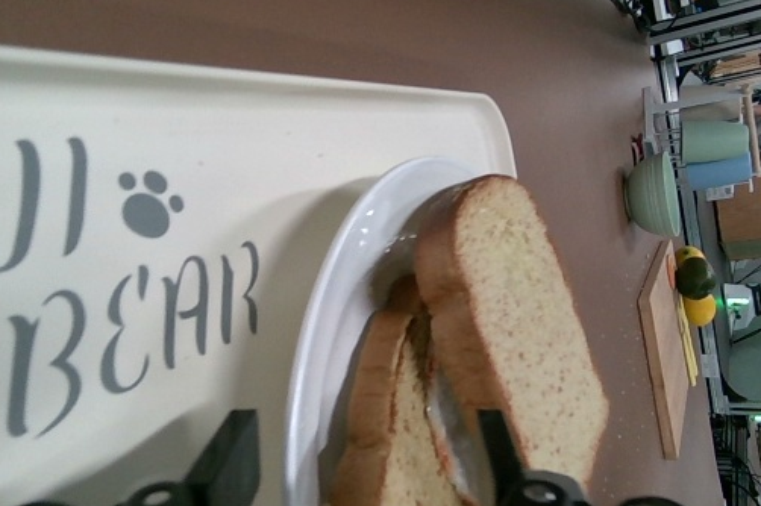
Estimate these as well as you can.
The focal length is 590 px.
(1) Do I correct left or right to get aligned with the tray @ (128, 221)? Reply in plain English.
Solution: With the gripper as reference, the tray @ (128, 221) sits to the left.
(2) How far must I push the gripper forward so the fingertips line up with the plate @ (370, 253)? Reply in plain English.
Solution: In the pointing direction, the distance still to close between the jaws and the plate @ (370, 253) is 2.4 inches.
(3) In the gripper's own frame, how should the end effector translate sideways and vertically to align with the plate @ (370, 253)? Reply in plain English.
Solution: The sideways and vertical offset from the gripper's axis to the plate @ (370, 253) is 0.1 inches to the left and 1.7 inches up.
